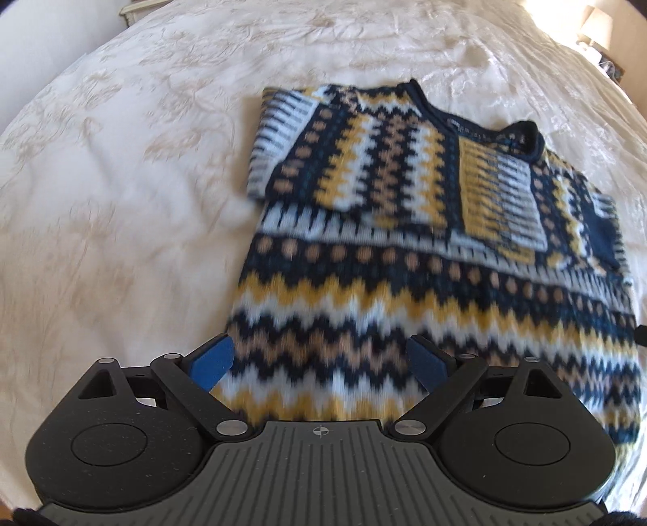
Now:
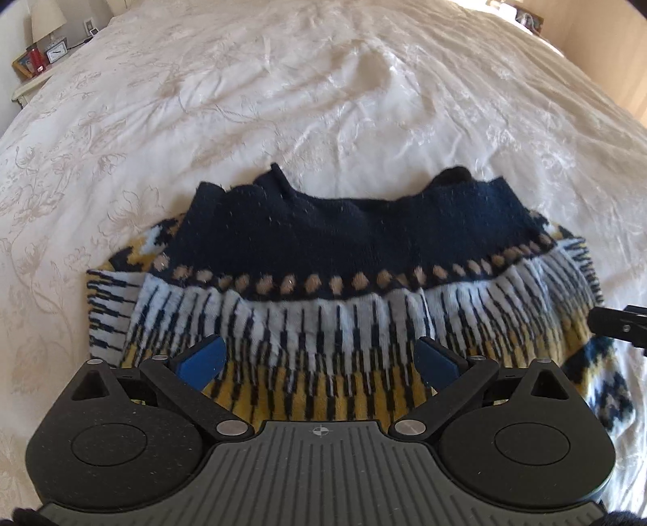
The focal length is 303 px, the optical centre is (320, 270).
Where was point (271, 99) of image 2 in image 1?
[404, 51]
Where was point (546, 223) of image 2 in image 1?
[586, 180]
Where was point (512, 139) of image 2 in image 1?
[569, 129]
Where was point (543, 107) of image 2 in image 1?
[599, 124]
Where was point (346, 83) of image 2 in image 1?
[456, 59]
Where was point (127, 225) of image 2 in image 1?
[298, 81]
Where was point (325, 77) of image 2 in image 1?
[441, 51]
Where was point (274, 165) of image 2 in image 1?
[412, 80]
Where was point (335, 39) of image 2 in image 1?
[447, 30]
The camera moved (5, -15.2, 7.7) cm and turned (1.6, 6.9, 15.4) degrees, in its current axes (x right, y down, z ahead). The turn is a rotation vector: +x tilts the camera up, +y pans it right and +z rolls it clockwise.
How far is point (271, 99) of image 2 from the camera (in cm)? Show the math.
In image 1: (404, 51)
Lens distortion: too large to triangulate
Estimated depth ≈ 31.3 cm
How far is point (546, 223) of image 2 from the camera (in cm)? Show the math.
In image 1: (586, 180)
Lens distortion: too large to triangulate
Estimated depth ≈ 24.3 cm
